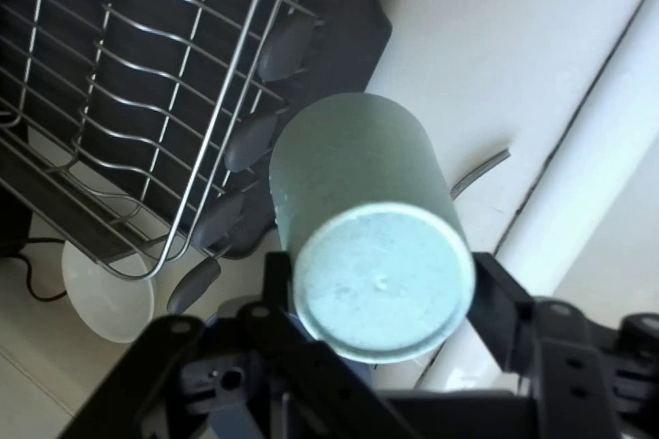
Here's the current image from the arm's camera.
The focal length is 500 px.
the cup at 370,230 aperture needed: 55 millimetres.
